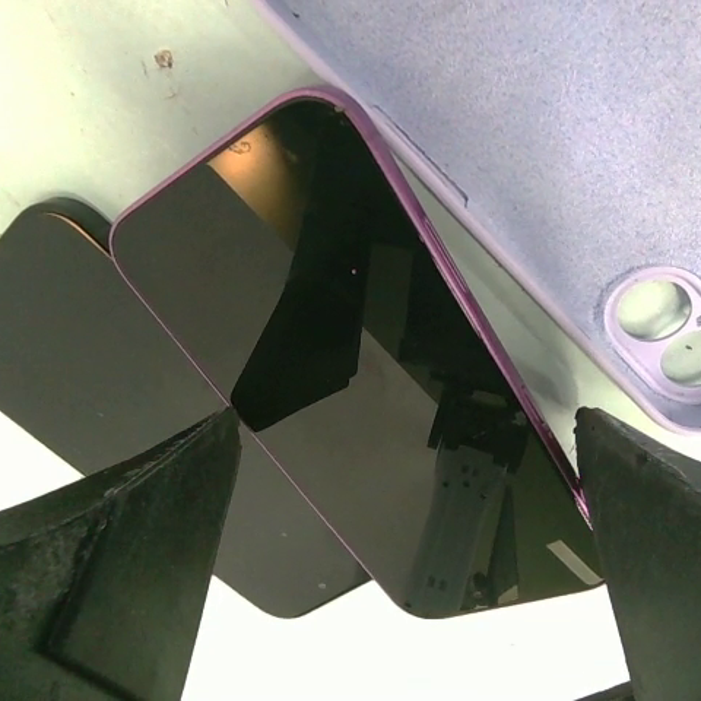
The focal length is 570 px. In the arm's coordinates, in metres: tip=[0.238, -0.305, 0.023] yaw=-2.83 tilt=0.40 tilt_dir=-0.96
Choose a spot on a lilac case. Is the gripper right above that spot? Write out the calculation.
Lilac case: at (691, 156)
Going straight down, the gripper lands at: (405, 422)
Gap right in the image ≈ 0.059 m
Gap up in the image ≈ 0.067 m
Image right, in the arm's axes = (cos(yaw), sin(yaw)) = (cos(-2.83), sin(-2.83)) = (-0.952, -0.307)
Image up, in the arm's axes = (-sin(yaw), cos(yaw)) = (0.307, -0.952)
Move = gap right * image right + gap up * image up = 0.059 * (-0.952, -0.307) + 0.067 * (0.307, -0.952) = (-0.036, -0.082) m
Target = tip + move = (0.238, -0.305) + (-0.036, -0.082) = (0.202, -0.387) m
Distance to move = sqrt((-0.036)^2 + (-0.082)^2) = 0.090 m
Lined up (within 0.02 m)? 0.090 >= 0.02, so no
